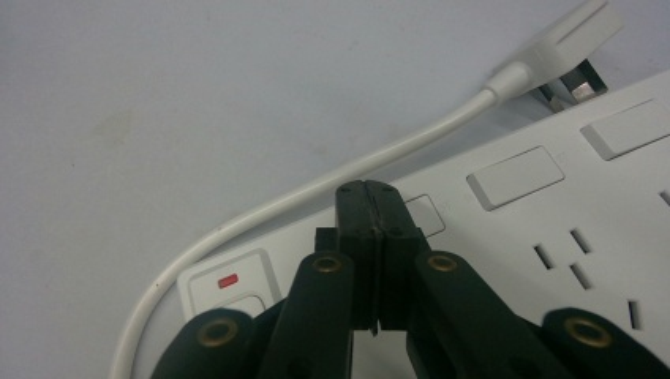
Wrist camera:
[request] Find the real distance, not the image one, between the power strip at 553,206 and the plug at 566,40. Roughly is fine.
[reply] 6 cm
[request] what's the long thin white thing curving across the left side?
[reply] It's a white power cable.
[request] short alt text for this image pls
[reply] Black gripper over a white power strip
[request] For this image, determine the depth of the power strip at 553,206. Roughly is fine.
[reply] 11 cm
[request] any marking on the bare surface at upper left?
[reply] a faint brownish smudge
